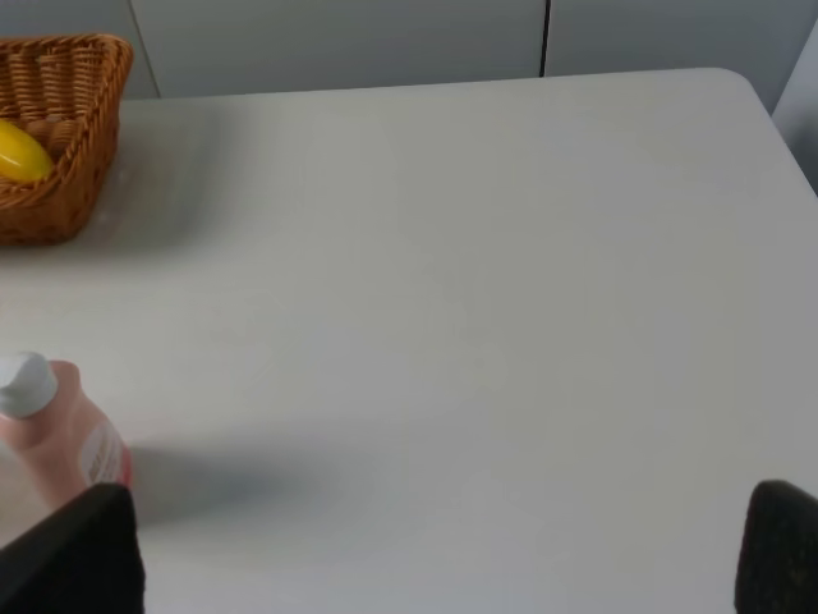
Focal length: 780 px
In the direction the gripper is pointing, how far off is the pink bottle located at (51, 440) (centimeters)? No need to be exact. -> 20 centimeters along the approach axis.
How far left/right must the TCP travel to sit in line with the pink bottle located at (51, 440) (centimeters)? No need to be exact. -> Maybe 16 centimeters to the left.
